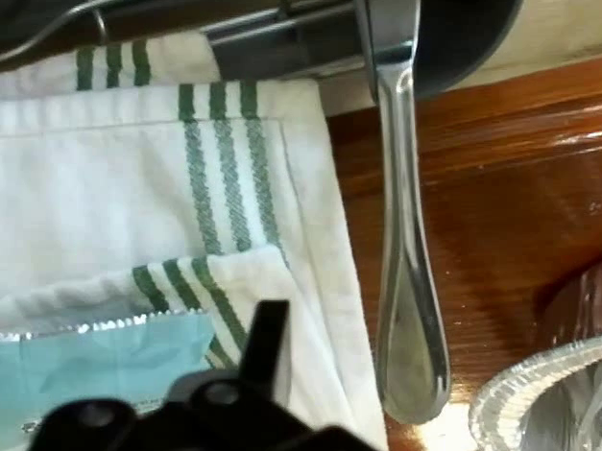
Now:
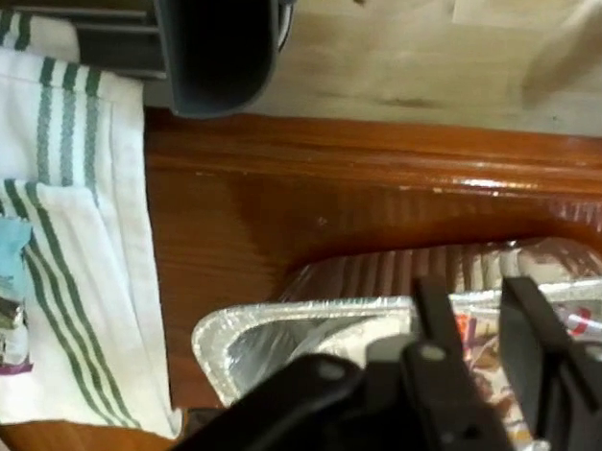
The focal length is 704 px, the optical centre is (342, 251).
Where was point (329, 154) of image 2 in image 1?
[594, 109]
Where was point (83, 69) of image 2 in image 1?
[232, 86]
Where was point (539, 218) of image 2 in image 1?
out of view
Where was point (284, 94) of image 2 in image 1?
hidden
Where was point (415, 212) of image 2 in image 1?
out of view
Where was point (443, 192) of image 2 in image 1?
out of view
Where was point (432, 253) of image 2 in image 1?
out of view
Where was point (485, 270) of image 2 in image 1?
out of view
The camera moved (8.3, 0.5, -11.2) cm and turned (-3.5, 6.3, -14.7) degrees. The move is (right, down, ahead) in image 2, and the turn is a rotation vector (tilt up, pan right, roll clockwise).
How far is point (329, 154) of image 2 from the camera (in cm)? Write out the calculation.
In image 1: (594, 109)
Lens distortion: small
Corrected for the turn = (594, 109) rotated by (3.5, -6.3, 14.7) degrees = (545, 128)
Disparity in x = 545 - 329 = 216 px
Pixels from centre = 545 - 342 = 203 px
Depth = (focal length * move right - pixels from centre * move ahead) / disparity = (704 * 8.3 - 203 * (-11.2)) / 216 = (5843.2 - (-2273.6)) / 216 = 8116.8 / 216 = 37.6 cm
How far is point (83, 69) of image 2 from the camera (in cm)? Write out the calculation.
In image 1: (232, 86)
Lens distortion: small
Corrected for the turn = (232, 86) rotated by (3.5, -6.3, 14.7) degrees = (203, 3)
Disparity in x = 203 - 83 = 120 px
Pixels from centre = 203 - 342 = -139 px
Depth = (focal length * move right - pixels from centre * move ahead) / disparity = (704 * 8.3 - (-139) * (-11.2)) / 120 = (5843.2 - 1556.8) / 120 = 4286.4 / 120 = 35.7 cm
